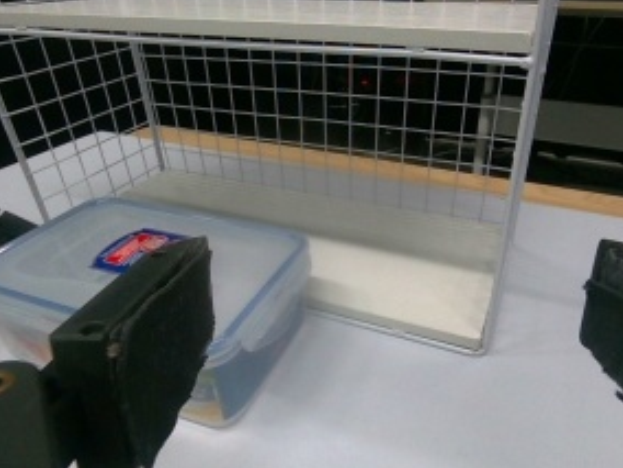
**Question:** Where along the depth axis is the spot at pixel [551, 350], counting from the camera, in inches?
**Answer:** Maybe 12.1 in.

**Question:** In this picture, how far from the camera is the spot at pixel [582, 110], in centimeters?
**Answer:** Looks like 143.5 cm.

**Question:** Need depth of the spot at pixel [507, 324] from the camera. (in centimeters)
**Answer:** It's about 33.2 cm away.

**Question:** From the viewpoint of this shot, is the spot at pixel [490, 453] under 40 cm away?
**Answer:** Yes

